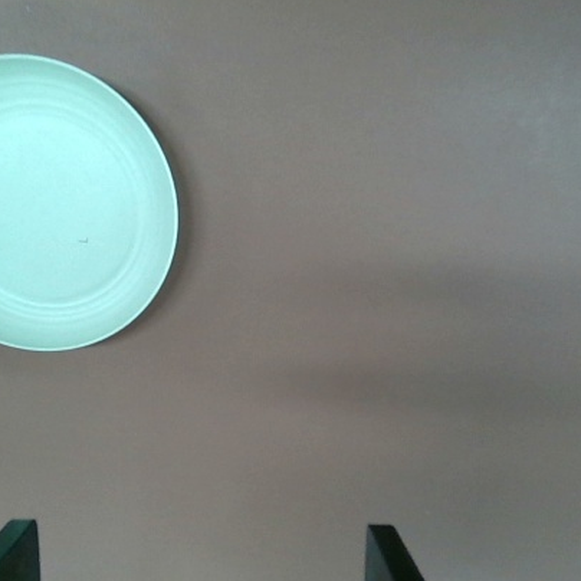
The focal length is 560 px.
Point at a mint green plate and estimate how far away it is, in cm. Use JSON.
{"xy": [30, 191], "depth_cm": 44.7}
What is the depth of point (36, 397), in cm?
50.5
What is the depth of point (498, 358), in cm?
49.3
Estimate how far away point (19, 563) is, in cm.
13.7
